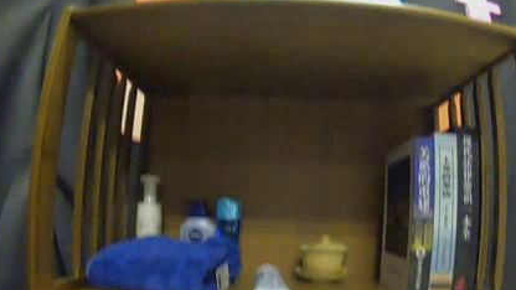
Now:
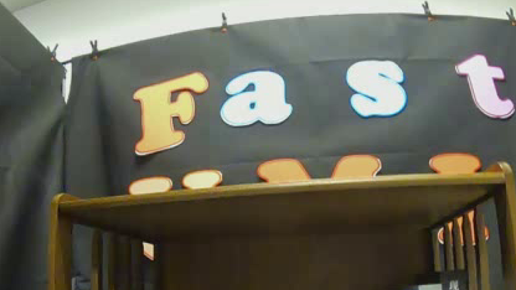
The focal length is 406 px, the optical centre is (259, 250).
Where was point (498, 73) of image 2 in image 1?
[494, 9]
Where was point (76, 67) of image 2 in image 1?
out of view
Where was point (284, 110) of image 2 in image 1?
hidden
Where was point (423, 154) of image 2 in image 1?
hidden
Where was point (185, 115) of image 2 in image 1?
hidden
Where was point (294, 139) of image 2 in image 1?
hidden
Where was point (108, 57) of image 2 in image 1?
out of view
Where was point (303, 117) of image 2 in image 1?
hidden
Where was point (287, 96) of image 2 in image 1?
out of view
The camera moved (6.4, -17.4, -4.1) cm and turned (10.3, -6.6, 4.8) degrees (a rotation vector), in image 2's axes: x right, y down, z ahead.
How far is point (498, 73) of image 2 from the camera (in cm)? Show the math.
Same point in image 1: (494, 9)
Lens distortion: too large to triangulate
Depth by eye ≈ 127.2 cm
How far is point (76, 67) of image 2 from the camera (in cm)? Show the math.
Same point in image 1: out of view, so can't triangulate
Depth by eye ≈ 146.4 cm
